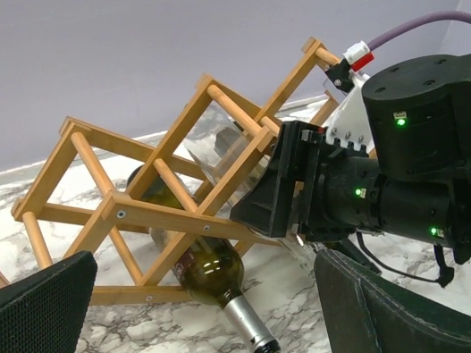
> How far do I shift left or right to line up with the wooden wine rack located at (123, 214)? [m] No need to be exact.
0.07 to the left
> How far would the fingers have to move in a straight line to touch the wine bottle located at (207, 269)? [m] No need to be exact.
0.27
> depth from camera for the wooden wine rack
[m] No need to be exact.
0.31
